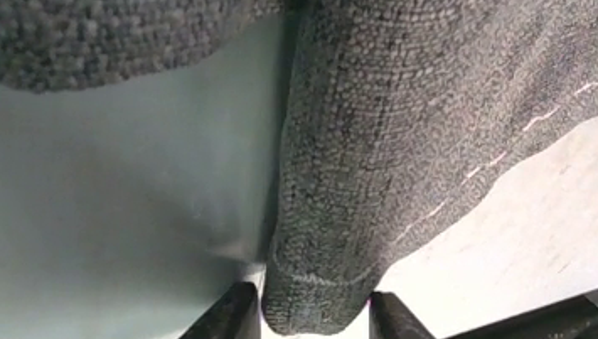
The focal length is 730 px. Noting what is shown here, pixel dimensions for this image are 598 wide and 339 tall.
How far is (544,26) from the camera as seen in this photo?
0.133 metres

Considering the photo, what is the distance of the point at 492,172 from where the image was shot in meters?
0.166

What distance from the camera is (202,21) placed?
68mm

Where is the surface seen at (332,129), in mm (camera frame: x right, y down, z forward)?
(5, -6, 111)

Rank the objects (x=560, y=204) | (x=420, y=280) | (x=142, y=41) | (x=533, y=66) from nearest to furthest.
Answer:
(x=142, y=41)
(x=533, y=66)
(x=420, y=280)
(x=560, y=204)

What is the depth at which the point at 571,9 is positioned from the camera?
140mm

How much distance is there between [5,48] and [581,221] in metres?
0.259

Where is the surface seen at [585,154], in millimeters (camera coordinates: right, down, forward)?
(91, -5, 229)

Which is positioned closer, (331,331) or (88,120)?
(88,120)

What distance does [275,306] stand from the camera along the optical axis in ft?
0.479

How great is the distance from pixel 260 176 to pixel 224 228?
0.47 inches

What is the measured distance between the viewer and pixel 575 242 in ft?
0.953

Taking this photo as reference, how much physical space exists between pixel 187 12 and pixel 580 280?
0.322 meters

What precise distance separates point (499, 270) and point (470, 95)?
143mm

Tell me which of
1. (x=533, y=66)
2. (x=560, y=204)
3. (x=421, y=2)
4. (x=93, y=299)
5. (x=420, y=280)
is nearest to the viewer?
(x=421, y=2)

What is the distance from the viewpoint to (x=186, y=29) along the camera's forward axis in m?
0.066

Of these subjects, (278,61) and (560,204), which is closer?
(278,61)

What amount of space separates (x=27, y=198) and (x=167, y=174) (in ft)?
0.073

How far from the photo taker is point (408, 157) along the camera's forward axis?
0.121 m

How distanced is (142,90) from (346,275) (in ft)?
0.194

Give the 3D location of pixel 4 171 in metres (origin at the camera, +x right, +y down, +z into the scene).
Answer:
(-0.038, 0.000, 0.093)

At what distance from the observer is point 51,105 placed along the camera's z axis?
9.1cm

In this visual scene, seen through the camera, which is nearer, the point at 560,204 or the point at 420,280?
the point at 420,280
